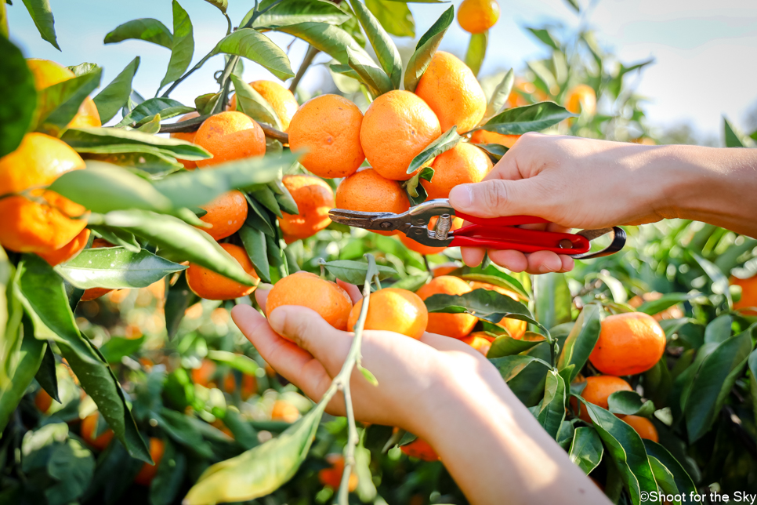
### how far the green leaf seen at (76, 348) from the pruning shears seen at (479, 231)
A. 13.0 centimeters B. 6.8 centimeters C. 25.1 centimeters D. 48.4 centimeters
C

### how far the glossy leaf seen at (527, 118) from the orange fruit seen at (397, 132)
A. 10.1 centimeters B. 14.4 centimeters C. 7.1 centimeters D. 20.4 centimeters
A

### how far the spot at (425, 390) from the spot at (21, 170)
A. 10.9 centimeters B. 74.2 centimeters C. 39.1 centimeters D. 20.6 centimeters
D

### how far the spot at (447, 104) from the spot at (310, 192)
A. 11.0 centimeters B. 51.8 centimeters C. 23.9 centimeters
A

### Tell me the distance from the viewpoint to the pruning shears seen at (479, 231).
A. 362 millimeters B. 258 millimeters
A

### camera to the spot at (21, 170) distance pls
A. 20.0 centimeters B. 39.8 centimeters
A

